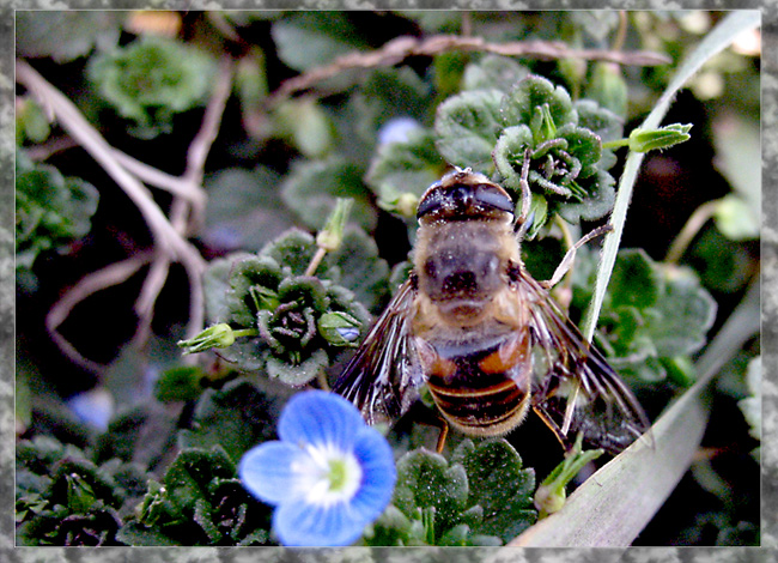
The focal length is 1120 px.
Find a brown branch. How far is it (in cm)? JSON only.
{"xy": [465, 46], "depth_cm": 7.3}
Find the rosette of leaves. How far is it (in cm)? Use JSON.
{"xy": [538, 143], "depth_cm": 6.2}
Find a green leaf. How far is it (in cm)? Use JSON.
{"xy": [634, 157], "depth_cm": 6.1}
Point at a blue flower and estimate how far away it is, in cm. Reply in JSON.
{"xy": [321, 472], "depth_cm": 5.5}
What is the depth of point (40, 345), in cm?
7.5
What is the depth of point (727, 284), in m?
0.077
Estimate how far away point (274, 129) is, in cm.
8.2
